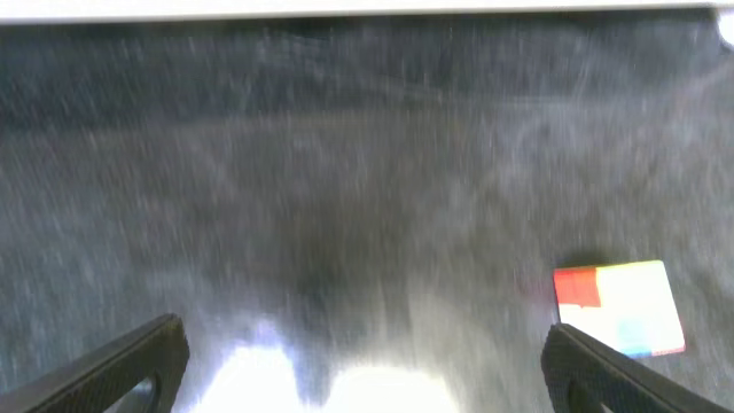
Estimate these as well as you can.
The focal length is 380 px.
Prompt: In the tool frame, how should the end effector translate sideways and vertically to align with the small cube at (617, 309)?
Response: right: 16.9 centimeters, down: 10.5 centimeters

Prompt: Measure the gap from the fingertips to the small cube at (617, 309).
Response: 23.2 centimeters

